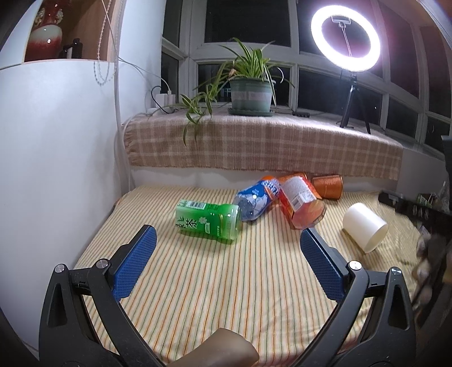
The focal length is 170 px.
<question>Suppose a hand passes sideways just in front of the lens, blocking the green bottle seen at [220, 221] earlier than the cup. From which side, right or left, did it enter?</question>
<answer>Left.</answer>
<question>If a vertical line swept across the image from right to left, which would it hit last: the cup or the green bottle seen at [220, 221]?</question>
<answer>The green bottle.</answer>
